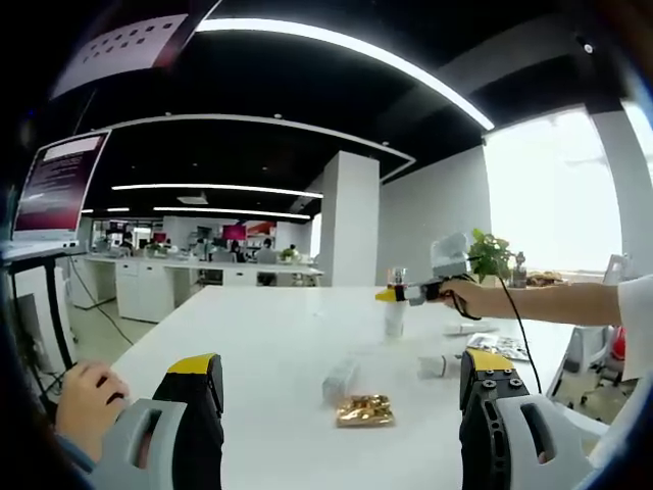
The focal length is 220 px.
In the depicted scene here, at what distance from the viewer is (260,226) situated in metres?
5.124

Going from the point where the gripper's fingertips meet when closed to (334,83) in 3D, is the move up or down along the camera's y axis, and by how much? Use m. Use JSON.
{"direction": "up", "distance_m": 1.900}

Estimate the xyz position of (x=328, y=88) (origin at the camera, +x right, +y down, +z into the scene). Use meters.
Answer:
(-0.098, -1.841, 1.832)

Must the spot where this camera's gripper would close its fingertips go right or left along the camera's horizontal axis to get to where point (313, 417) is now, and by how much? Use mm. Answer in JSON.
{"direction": "left", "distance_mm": 24}

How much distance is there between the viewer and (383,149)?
9.715 feet

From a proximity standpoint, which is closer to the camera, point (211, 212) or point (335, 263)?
point (335, 263)

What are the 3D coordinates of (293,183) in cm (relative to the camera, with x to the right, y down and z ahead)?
(-97.6, -164.9, 457.4)

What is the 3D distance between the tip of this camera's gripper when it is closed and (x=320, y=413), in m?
0.152

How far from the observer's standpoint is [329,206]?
3260mm

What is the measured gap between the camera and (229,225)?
15.977 ft

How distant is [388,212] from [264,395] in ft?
13.964

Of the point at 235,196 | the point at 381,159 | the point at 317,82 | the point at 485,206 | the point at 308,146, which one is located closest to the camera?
the point at 317,82

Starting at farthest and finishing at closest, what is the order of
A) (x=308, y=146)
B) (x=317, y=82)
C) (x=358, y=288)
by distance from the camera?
(x=308, y=146)
(x=317, y=82)
(x=358, y=288)

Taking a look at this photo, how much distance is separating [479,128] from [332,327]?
3.052m

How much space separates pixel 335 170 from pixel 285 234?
2528 mm

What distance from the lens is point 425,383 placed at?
0.261 meters

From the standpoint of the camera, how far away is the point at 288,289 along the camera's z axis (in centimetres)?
108.0

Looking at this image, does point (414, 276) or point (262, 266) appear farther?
point (414, 276)

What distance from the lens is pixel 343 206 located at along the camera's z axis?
3.048 metres

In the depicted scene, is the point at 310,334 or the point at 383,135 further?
the point at 383,135

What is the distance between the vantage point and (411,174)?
3.524 meters

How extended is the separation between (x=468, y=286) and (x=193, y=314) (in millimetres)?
659

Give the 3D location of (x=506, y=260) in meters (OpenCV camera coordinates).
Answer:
(0.879, 0.020, 0.869)

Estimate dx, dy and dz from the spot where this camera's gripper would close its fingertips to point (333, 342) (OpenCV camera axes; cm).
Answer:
(-0.6, 13.0, 30.9)

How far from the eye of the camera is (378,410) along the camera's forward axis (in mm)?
204

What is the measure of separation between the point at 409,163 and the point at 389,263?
1.907 m

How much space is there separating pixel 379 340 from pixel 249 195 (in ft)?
17.280
